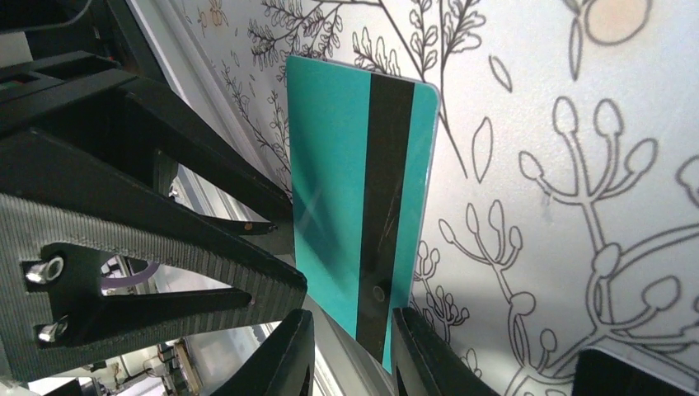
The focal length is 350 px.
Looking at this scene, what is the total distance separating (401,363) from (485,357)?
1.9cm

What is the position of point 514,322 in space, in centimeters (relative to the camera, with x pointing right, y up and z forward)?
(3.2, -2.4, 6.8)

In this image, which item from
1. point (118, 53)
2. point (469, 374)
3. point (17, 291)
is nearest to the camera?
point (469, 374)

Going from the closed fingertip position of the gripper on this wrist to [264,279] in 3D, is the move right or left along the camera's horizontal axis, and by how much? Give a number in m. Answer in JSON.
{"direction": "left", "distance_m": 0.025}

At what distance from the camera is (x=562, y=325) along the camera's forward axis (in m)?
0.061

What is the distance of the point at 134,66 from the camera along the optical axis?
21.5cm

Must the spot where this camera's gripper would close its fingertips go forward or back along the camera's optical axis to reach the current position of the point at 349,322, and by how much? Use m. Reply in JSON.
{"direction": "forward", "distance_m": 0.023}

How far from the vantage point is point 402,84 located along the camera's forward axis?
0.072 meters

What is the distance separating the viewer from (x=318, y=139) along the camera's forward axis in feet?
0.331

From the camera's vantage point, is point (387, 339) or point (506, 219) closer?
point (506, 219)

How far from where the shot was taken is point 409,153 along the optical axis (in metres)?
0.077

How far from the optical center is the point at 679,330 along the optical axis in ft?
0.156

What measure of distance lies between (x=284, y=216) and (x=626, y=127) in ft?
0.328

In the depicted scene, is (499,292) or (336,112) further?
(336,112)

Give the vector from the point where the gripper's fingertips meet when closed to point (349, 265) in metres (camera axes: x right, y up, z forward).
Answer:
(-0.003, 0.014, 0.012)

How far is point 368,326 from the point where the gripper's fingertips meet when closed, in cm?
1.6

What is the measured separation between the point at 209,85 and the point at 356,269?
11.2cm

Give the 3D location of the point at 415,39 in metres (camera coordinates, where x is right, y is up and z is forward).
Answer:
(0.012, 0.031, 0.067)

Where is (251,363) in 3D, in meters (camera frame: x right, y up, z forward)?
(-0.018, -0.029, 0.064)

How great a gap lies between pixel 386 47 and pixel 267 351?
0.065 metres

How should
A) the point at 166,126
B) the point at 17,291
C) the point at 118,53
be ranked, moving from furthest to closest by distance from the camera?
the point at 118,53 → the point at 166,126 → the point at 17,291

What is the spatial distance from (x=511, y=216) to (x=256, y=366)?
0.052 metres

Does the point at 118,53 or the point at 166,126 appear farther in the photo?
the point at 118,53

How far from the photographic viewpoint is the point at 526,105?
0.179 ft

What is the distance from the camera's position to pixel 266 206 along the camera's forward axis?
4.81 inches

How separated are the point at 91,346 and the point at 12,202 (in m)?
0.048

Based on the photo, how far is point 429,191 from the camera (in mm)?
75
